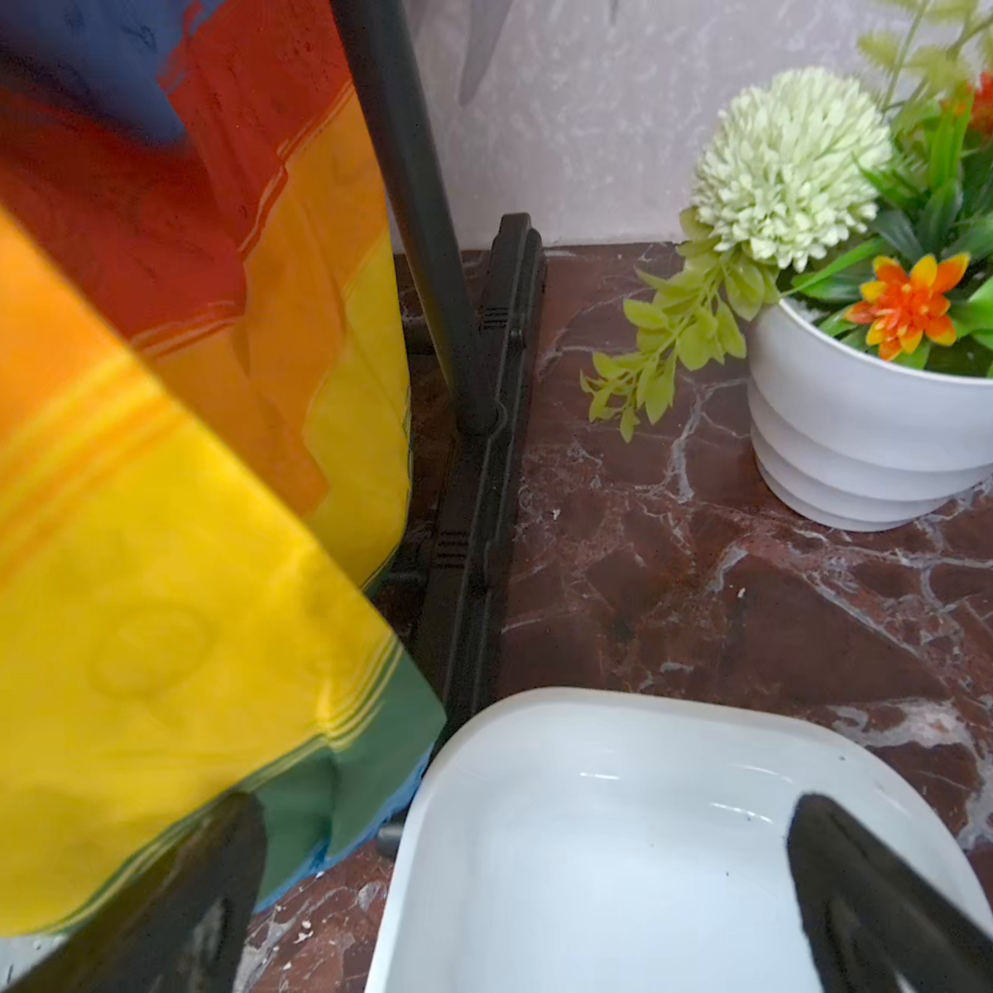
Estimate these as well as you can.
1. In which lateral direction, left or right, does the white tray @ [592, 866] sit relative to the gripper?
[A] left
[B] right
B
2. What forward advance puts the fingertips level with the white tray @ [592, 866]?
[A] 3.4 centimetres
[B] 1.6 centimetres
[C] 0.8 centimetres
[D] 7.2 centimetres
D
